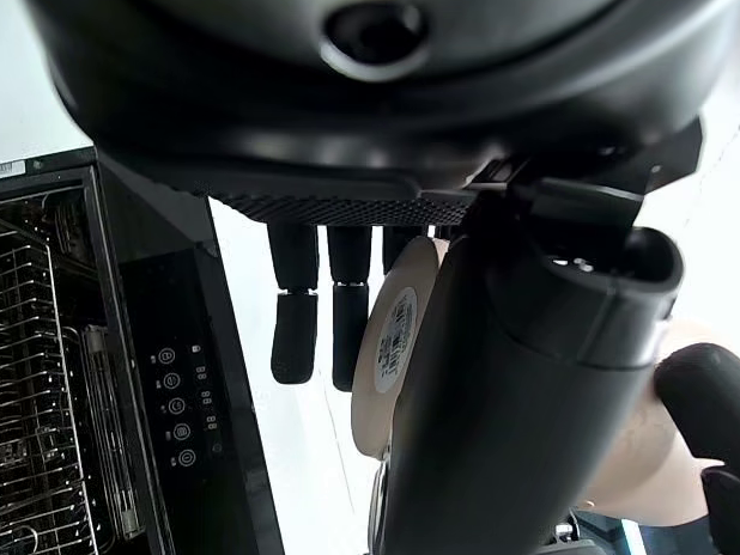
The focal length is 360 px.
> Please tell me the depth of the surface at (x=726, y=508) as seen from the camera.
8.7 cm.
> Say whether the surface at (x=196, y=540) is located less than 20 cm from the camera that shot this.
Nope.
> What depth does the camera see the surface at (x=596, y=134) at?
4.8 cm.
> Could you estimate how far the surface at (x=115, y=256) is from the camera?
38.8 cm.
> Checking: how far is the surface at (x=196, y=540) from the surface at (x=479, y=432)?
40.9 cm.
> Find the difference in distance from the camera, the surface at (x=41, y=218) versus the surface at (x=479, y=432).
33.3 cm.
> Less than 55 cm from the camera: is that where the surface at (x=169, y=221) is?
Yep.
